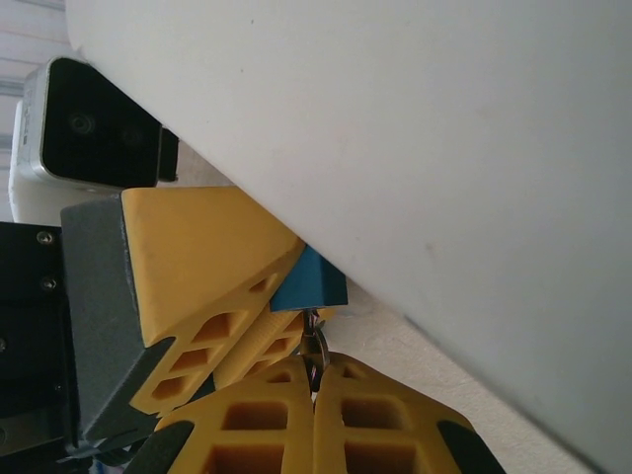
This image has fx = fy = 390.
> How far does pixel (310, 368) lie from the point of view of this shot (centimetres)?
8.4
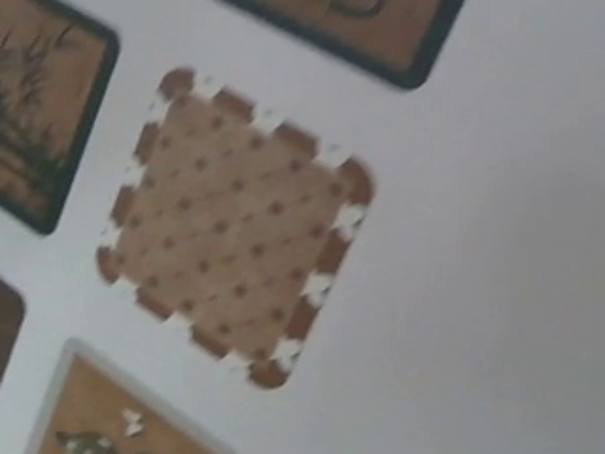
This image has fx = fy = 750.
> How far does pixel (275, 432) lie from the point of view of this shot (centimetres)?
11.9
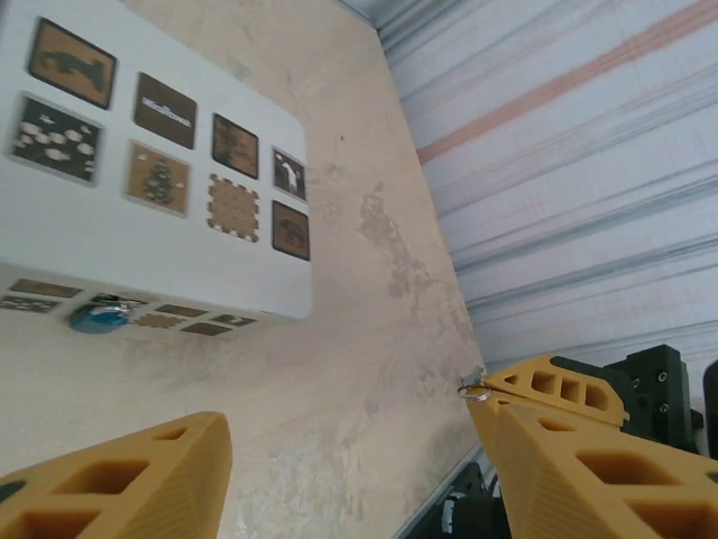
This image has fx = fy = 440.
> How far does pixel (402, 325) lie from the point of view of this shot (centimetres)?
56.4
